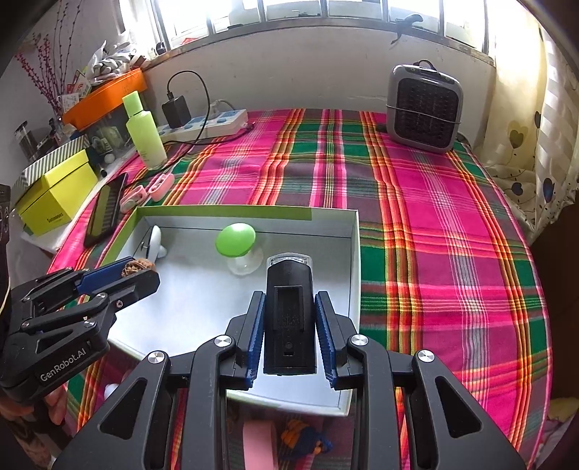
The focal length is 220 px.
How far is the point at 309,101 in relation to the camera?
459 millimetres

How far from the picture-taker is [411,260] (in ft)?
0.568

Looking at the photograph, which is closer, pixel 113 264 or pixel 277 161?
pixel 113 264

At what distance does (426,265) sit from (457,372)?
0.098 meters

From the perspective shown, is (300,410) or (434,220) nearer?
(300,410)

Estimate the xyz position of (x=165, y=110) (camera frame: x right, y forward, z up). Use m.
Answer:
(-0.254, 0.355, 0.278)

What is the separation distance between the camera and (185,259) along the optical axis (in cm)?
20.3

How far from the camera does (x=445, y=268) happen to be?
165 millimetres

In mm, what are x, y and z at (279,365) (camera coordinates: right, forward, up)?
(-4, 94, -58)

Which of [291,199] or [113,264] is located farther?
[291,199]

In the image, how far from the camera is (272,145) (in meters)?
0.318

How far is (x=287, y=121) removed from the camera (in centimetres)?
37.4

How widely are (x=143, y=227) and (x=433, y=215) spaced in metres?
0.332

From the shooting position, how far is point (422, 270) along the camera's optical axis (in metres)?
0.167

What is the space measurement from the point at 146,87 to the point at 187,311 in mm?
636

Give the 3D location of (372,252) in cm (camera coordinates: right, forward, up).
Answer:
(7.4, 18.5, -0.8)

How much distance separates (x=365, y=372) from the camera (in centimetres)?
6.1

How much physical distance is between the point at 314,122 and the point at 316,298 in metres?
0.354

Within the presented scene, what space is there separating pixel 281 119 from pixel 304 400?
432mm

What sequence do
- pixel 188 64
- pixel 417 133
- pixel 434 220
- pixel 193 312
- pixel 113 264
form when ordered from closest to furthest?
pixel 113 264
pixel 193 312
pixel 434 220
pixel 417 133
pixel 188 64

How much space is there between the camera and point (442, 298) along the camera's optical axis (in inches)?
5.80

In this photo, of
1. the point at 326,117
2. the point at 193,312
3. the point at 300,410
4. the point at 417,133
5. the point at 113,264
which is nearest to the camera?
the point at 300,410

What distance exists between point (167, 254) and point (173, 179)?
14.3cm
